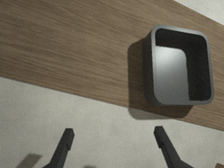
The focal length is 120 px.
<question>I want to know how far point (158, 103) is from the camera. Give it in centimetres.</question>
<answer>16.9 cm</answer>
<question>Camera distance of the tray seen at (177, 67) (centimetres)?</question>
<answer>21.1 cm</answer>
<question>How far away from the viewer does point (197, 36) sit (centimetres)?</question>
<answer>21.0 cm</answer>
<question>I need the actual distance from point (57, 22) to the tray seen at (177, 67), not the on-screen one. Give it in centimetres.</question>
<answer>19.7 cm</answer>
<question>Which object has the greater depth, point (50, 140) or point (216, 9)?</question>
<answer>point (216, 9)</answer>
